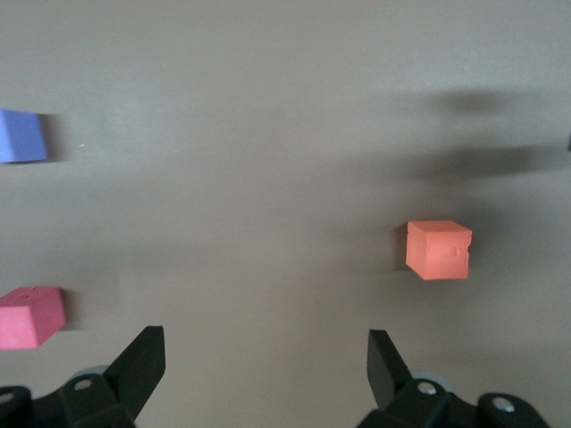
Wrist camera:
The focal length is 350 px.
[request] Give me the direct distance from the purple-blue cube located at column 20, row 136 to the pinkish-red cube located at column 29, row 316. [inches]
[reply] 8.9
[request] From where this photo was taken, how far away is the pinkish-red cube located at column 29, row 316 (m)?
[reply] 0.437
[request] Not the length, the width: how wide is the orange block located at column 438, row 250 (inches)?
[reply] 3.1
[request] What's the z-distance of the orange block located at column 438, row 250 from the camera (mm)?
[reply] 426
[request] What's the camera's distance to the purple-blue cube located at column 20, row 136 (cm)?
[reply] 40.8
